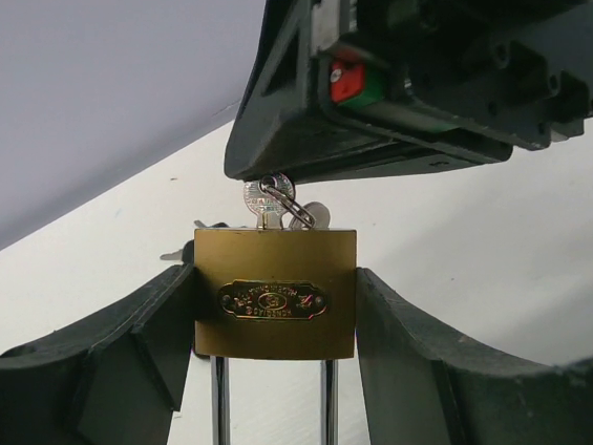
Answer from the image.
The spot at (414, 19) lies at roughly 6.1 cm from the camera.
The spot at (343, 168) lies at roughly 12.5 cm from the camera.
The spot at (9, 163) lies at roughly 57.4 cm from the camera.
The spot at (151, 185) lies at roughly 55.1 cm from the camera.
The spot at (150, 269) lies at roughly 42.4 cm from the camera.
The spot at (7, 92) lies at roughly 52.1 cm from the camera.
